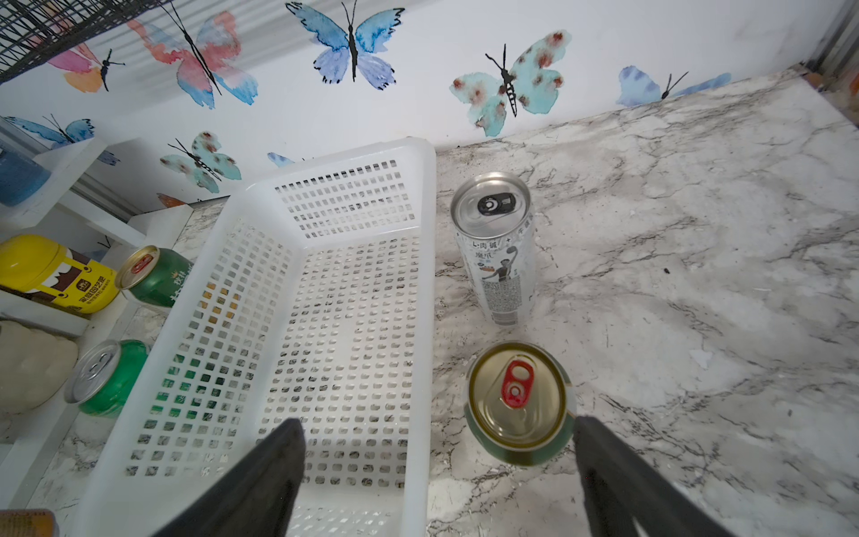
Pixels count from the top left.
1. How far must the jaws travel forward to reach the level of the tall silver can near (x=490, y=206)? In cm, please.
13.4 cm more.
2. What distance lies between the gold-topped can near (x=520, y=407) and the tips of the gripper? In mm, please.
86 mm away.
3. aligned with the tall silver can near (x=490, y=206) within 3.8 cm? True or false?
False.
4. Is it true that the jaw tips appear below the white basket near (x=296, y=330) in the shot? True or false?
True.
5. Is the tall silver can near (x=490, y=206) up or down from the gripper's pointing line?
It's up.
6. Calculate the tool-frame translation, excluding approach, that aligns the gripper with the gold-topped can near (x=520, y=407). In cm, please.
The gripper should go 4.7 cm to the right and 4.9 cm down.
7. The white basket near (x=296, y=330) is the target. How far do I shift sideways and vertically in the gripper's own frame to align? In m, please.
The alignment correction needed for the white basket near (x=296, y=330) in the gripper's frame is 0.166 m to the left and 0.140 m down.
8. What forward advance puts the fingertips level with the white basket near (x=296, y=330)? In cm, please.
23.0 cm forward.
